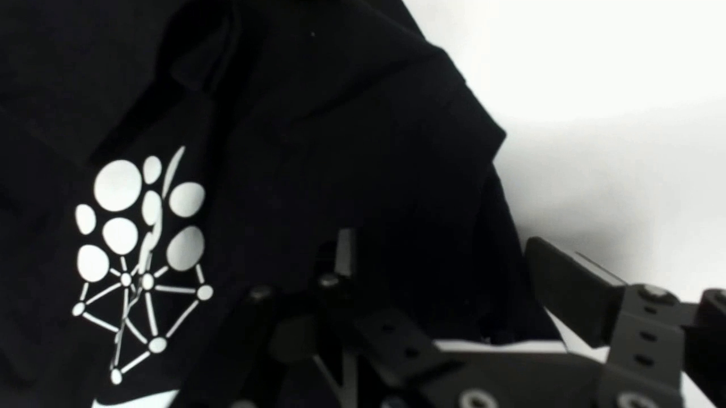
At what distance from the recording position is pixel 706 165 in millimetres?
151

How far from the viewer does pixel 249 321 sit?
0.104m

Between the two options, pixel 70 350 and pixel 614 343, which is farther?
pixel 70 350

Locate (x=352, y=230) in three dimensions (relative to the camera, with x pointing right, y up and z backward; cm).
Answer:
(-0.4, -1.0, -16.0)

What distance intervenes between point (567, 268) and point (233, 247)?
0.461 ft

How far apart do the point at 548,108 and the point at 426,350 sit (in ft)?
0.391

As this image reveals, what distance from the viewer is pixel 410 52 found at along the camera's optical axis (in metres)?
0.168

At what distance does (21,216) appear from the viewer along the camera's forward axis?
23.2 cm

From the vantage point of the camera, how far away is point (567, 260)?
5.37 inches

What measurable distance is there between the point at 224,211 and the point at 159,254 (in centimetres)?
3.6

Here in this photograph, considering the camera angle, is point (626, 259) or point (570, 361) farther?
point (626, 259)

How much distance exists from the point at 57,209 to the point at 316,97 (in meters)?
0.165

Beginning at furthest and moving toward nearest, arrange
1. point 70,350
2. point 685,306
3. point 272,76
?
point 70,350 → point 272,76 → point 685,306

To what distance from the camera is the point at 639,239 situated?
0.517 ft

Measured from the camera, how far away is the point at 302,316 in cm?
11.4

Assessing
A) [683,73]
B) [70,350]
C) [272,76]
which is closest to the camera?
[683,73]

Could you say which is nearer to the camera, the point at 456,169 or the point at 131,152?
the point at 456,169

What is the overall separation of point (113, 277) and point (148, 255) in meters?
0.033

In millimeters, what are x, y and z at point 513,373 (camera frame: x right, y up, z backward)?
(32, -36, -90)

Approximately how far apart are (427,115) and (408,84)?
15 mm

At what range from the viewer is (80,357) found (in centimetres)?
21.5

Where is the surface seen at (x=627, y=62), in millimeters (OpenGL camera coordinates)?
(100, 54, -157)

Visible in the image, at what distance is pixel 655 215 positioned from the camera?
0.156m
